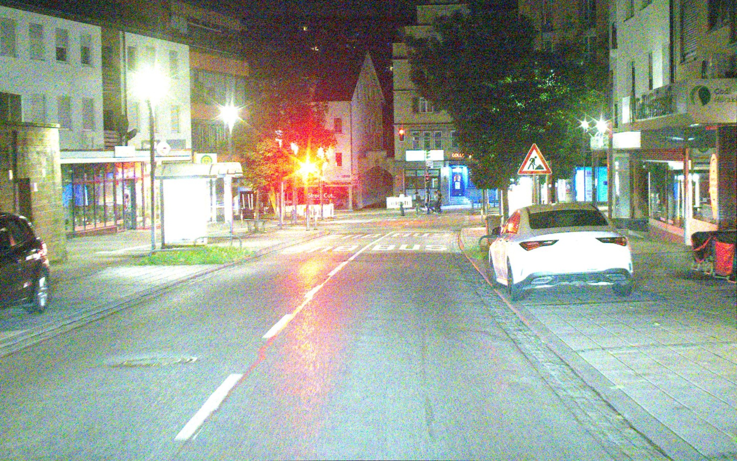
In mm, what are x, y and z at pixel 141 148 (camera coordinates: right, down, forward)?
(-11177, -3795, 65319)

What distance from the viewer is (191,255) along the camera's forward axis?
35.2m

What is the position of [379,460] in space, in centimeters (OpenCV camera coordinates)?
(8, 141, 797)

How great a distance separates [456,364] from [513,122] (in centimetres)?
2109

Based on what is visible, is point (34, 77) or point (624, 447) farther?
point (34, 77)

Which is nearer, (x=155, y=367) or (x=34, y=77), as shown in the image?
(x=155, y=367)

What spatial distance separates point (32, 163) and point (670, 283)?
15.9 m

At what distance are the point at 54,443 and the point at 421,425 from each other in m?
2.55

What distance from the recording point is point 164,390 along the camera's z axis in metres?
10.8

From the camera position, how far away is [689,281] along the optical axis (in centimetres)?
2409

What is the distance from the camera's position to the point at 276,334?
1537cm

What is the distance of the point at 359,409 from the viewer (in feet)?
32.6

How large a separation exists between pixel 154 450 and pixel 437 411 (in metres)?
2.60

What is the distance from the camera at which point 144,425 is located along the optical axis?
9.20 m

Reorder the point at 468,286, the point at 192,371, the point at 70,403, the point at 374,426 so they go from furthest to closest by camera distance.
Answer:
the point at 468,286, the point at 192,371, the point at 70,403, the point at 374,426

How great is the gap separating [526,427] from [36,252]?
33.5 ft

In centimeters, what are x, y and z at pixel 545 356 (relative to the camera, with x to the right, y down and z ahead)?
(189, 137, 1389)

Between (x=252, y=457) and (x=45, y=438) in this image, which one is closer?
(x=252, y=457)

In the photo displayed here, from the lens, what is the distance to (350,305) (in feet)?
66.1

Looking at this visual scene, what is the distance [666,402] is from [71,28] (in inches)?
1995

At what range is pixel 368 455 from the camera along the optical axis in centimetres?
813

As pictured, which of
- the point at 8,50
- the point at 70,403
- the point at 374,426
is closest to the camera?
the point at 374,426

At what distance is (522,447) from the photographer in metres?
8.63
